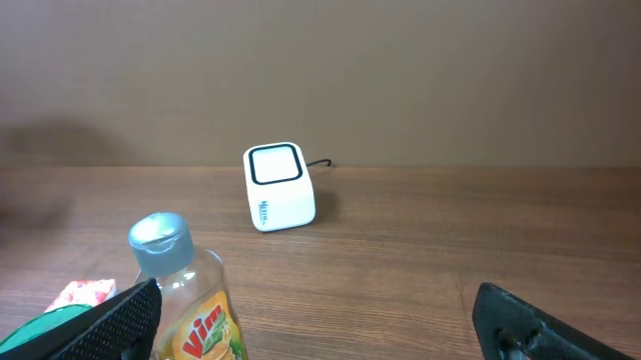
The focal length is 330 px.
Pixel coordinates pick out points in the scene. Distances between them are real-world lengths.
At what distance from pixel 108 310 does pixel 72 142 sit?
33.87 inches

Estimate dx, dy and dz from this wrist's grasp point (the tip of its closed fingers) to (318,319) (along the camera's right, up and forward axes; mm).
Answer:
(2, -101, 218)

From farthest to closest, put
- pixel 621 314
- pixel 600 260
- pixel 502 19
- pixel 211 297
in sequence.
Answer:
pixel 502 19
pixel 600 260
pixel 621 314
pixel 211 297

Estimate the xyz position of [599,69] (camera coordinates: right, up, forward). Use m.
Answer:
(0.425, 0.165, 0.484)

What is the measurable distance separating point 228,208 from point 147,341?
1.462 feet

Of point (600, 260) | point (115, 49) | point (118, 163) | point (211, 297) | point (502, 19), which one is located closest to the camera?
point (211, 297)

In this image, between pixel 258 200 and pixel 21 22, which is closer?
pixel 258 200

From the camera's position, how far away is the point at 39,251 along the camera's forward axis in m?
0.457

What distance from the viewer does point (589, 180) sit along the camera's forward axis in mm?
510

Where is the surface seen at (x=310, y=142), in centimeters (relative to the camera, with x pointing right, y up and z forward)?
(-1.2, 7.1, 63.2)

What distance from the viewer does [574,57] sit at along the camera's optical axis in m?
0.483

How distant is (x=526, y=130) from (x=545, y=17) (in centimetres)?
17.3

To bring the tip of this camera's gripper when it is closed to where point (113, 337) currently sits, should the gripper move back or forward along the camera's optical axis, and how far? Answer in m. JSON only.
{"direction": "back", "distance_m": 0.021}

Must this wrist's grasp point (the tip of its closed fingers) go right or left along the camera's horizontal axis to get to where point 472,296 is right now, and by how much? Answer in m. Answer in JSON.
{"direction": "right", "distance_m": 0.156}

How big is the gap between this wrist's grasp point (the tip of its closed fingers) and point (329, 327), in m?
0.234

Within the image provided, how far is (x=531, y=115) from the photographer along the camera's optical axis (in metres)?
0.532

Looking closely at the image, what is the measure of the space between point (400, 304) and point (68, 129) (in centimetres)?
80.3

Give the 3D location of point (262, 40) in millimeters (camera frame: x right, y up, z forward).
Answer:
(-94, 241, 561)

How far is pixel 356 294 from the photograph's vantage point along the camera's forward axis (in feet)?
1.111

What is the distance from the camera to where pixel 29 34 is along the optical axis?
0.643 metres

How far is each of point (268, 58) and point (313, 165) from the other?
0.709 feet

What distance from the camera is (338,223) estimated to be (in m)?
0.460

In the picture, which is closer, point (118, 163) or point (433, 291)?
point (433, 291)

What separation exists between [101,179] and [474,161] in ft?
2.435

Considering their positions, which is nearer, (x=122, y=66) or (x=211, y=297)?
(x=211, y=297)

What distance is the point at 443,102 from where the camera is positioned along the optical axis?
0.550 metres

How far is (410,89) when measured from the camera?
1.806 feet
